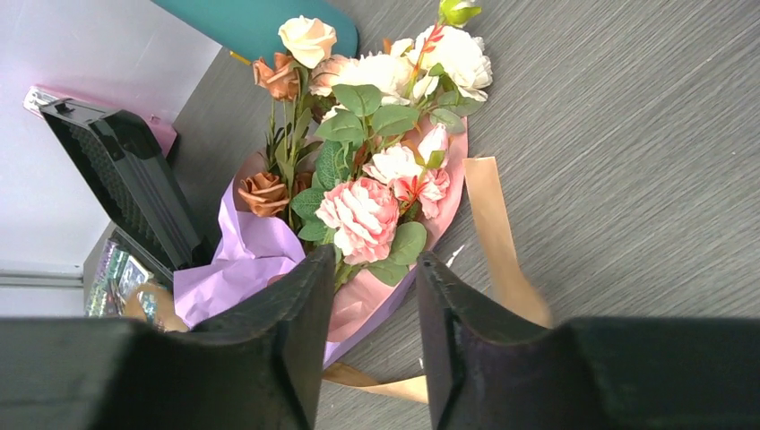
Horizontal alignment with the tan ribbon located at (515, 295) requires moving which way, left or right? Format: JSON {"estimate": "right"}
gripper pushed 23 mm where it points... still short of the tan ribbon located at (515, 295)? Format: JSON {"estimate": true}
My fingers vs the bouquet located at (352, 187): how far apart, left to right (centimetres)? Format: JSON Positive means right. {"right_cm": -2.1}
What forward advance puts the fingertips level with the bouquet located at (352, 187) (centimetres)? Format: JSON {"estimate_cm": 13.6}
